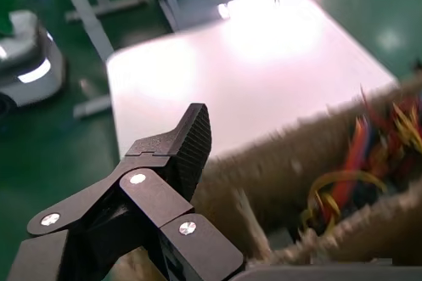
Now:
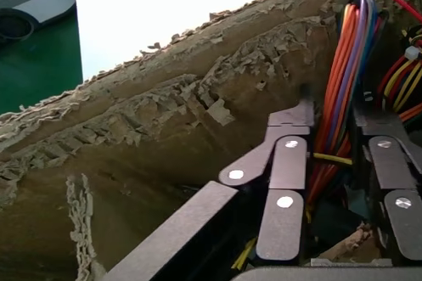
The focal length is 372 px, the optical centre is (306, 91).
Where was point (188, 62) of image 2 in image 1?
[286, 145]
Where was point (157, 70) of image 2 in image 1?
[273, 148]
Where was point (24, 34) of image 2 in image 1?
out of view
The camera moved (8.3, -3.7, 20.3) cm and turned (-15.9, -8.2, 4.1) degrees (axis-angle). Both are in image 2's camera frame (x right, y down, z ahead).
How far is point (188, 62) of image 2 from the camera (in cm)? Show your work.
Same point in image 1: (286, 145)
Lens distortion: small
Without the rotation = (286, 145) rotated by (15.9, 8.2, -4.1) degrees = (340, 40)
Disparity in x = 340 - 188 = 152 px
Pixels from centre = 340 - 306 = 34 px
Depth = (focal length * move right - pixels from centre * move ahead) / disparity = (372 * 8.3 - 34 * 20.3) / 152 = (3087.6 - 690.2) / 152 = 2397.4 / 152 = 15.8 cm
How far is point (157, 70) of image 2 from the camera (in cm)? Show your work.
Same point in image 1: (273, 148)
Lens distortion: small
Without the rotation = (273, 148) rotated by (15.9, 8.2, -4.1) degrees = (327, 44)
Disparity in x = 327 - 157 = 170 px
Pixels from centre = 327 - 306 = 21 px
Depth = (focal length * move right - pixels from centre * move ahead) / disparity = (372 * 8.3 - 21 * 20.3) / 170 = (3087.6 - 426.3) / 170 = 2661.3 / 170 = 15.7 cm
